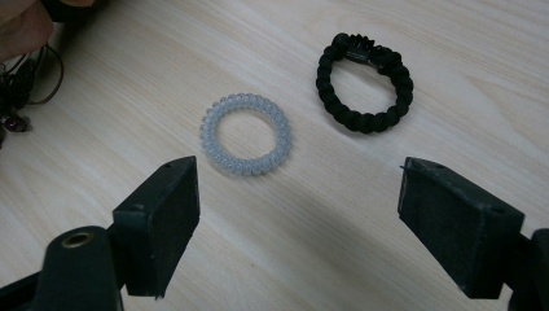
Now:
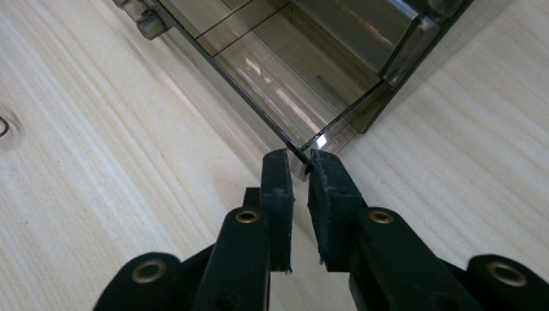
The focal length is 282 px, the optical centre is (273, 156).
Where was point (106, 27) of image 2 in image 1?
out of view
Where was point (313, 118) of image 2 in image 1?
out of view
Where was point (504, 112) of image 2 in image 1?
out of view
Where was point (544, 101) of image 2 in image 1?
out of view
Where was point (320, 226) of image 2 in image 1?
on the gripper
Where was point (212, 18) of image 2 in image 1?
out of view
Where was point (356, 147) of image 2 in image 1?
out of view
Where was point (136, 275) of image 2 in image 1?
on the gripper
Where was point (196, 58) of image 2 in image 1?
out of view
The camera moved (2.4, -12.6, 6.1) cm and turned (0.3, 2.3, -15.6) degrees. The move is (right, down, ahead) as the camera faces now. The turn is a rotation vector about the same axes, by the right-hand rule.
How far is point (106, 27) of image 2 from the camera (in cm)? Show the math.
Same point in image 1: out of view, so can't triangulate
Estimated depth ≈ 15.7 cm
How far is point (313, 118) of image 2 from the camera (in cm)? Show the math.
Same point in image 1: out of view, so can't triangulate
Estimated depth ≈ 13.9 cm
